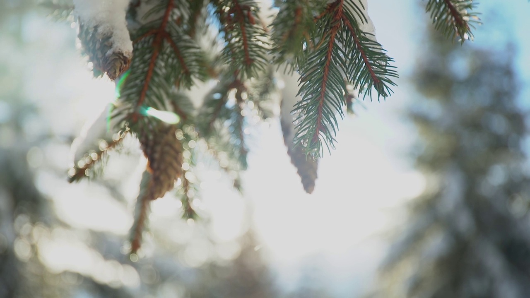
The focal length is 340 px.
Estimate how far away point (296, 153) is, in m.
0.646
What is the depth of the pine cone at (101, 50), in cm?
50.6
